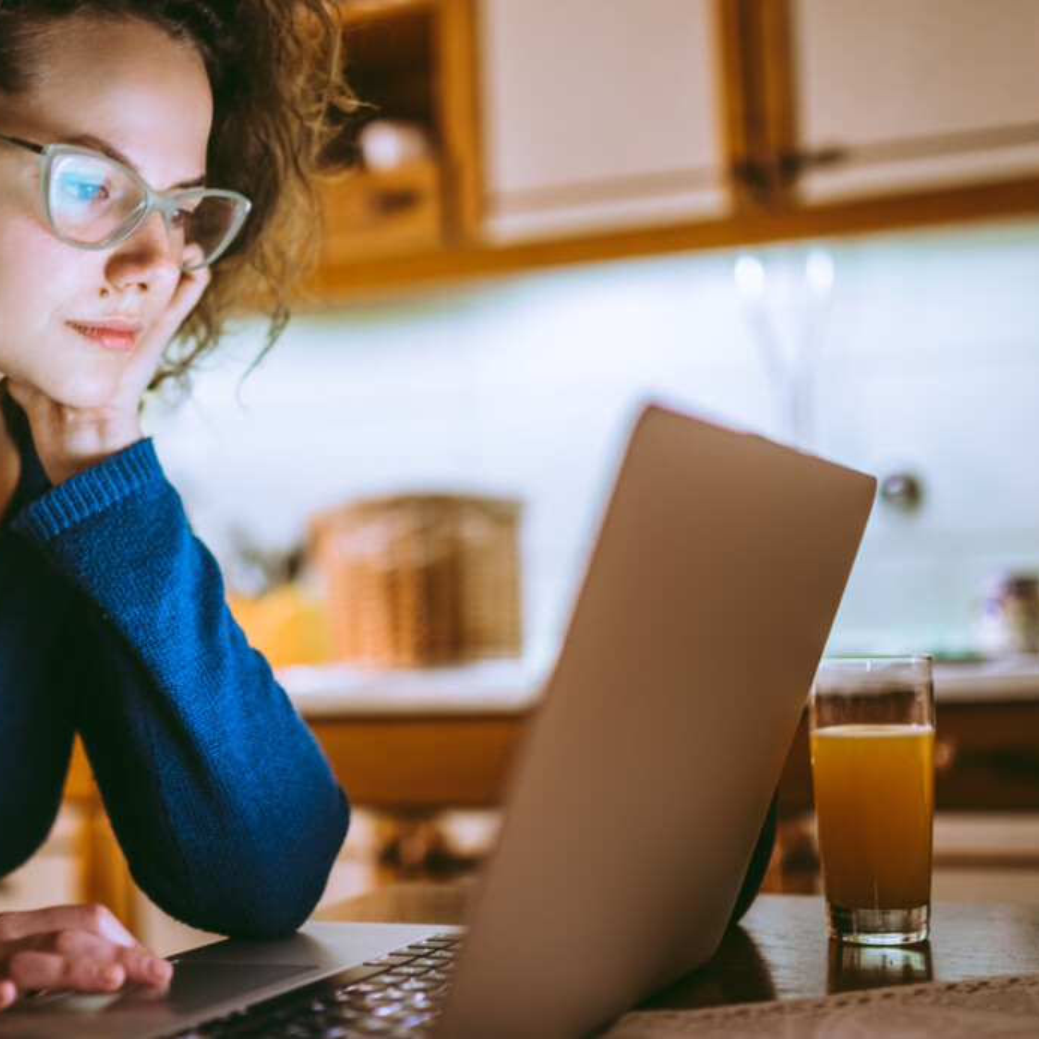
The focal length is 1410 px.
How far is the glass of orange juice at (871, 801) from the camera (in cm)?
72.4
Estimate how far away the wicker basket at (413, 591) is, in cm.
234.8
